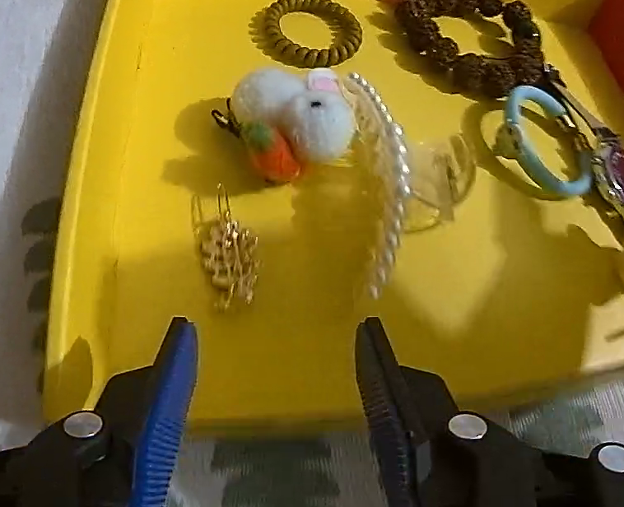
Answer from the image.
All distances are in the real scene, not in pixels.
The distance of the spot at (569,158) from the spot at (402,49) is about 11.1 centimetres.
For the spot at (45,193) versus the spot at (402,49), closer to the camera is the spot at (45,193).
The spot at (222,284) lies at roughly 19.4 centimetres from the camera.
